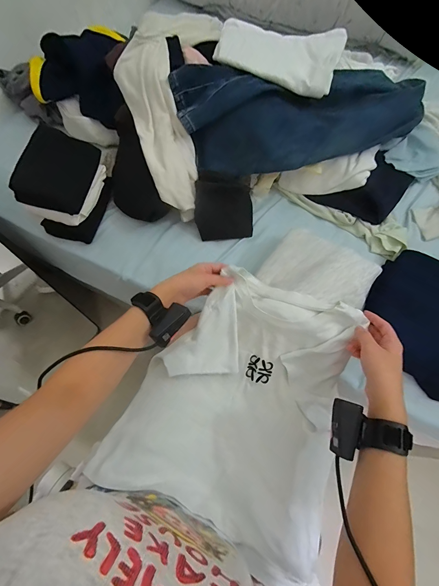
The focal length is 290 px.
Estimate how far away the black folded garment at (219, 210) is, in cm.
66.9
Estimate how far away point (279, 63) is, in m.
0.605
